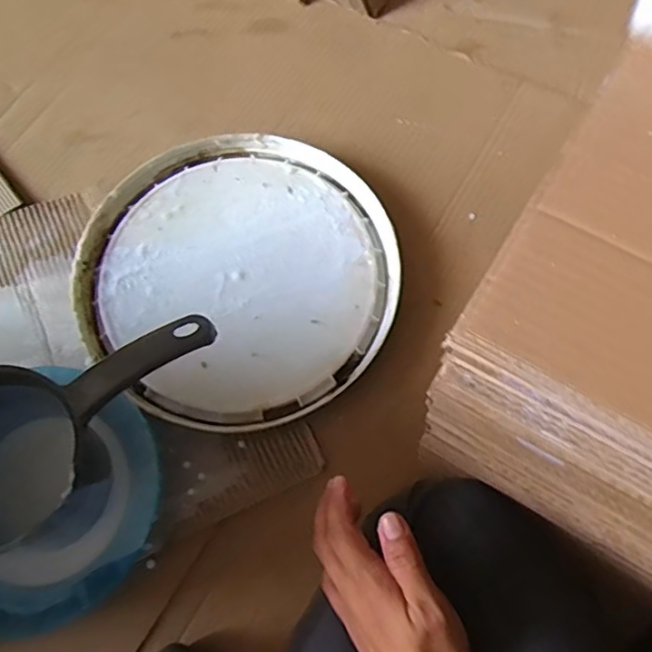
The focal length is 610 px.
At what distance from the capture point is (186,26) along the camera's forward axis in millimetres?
734

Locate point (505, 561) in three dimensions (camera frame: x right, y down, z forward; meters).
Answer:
(0.130, 0.171, 0.441)

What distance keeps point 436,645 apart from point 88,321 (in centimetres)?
42.2

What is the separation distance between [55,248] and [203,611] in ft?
1.274

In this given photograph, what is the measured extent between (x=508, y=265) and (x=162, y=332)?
0.277 m

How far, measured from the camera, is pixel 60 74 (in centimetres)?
71.2

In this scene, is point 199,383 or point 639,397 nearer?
point 639,397

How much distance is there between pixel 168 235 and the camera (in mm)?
621

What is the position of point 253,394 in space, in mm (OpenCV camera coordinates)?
(-68, 64, 568)

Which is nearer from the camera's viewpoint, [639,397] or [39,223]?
[639,397]

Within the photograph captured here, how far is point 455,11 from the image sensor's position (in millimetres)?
744

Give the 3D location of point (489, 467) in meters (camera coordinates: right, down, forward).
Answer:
(0.122, 0.105, 0.451)

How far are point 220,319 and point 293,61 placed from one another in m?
0.341

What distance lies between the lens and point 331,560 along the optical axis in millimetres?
394

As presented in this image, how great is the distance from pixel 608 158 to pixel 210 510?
419mm

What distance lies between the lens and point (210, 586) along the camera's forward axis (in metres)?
0.524

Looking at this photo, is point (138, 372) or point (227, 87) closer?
point (138, 372)

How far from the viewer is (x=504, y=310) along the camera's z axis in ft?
1.028

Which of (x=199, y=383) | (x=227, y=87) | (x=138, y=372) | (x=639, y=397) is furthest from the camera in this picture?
(x=227, y=87)

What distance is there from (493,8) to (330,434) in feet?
1.857

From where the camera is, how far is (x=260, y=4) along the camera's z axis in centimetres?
74.4

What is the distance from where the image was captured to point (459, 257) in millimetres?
633

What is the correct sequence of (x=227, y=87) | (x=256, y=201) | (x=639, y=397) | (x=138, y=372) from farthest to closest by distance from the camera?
(x=227, y=87) > (x=256, y=201) > (x=138, y=372) > (x=639, y=397)
